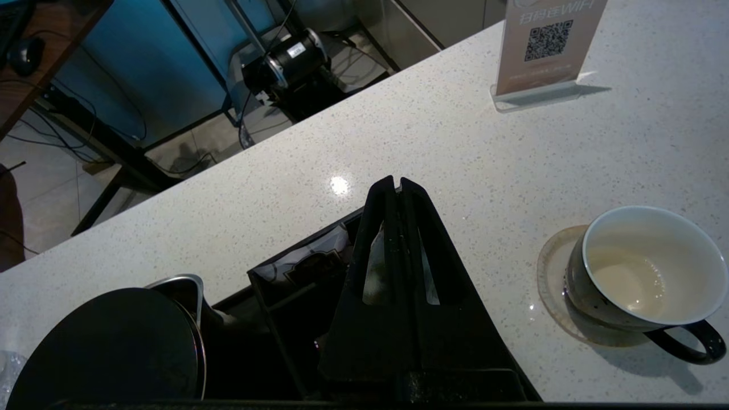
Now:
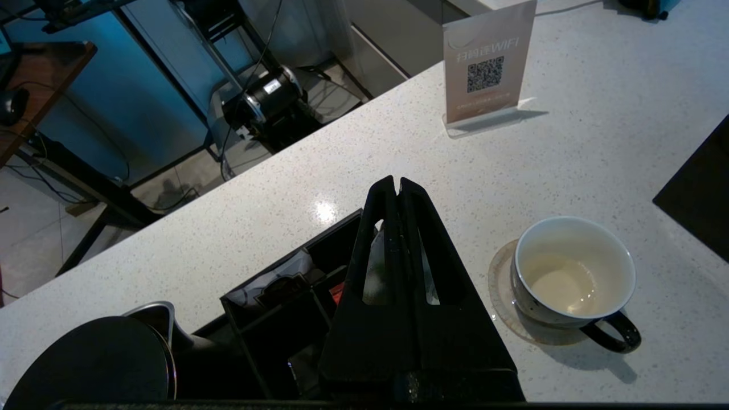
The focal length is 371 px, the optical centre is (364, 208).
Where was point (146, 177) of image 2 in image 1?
[161, 140]
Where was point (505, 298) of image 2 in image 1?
[554, 290]
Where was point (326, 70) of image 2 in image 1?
[350, 37]
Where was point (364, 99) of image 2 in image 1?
[390, 69]
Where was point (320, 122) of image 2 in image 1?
[343, 91]
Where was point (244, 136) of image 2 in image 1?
[263, 102]
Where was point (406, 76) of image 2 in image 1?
[439, 46]
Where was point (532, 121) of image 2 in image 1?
[592, 97]
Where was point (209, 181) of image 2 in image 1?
[226, 147]
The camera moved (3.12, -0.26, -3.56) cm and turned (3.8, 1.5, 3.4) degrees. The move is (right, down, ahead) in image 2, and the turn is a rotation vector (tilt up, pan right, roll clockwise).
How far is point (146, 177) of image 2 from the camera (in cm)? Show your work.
Same point in image 1: (161, 140)
Lens distortion: small
Without the rotation = (161, 140) rotated by (-3.8, -1.5, -3.4) degrees = (147, 177)
Disparity in x = 147 - 146 = 1 px, too small to triangulate
Estimated depth ≈ 167.0 cm
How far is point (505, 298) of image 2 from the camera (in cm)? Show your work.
Same point in image 1: (554, 290)
Lens distortion: small
Without the rotation = (554, 290) rotated by (-3.8, -1.5, -3.4) degrees = (550, 304)
Disparity in x = 550 - 505 = 45 px
Pixels from centre = 550 - 364 = 186 px
Depth = (focal length × move right - pixels from centre × move ahead) / disparity = (371 × 3.12 - 186 × (-3.56)) / 45 = (1157.52 - (-662.16)) / 45 = 1819.68 / 45 = 40.4 cm
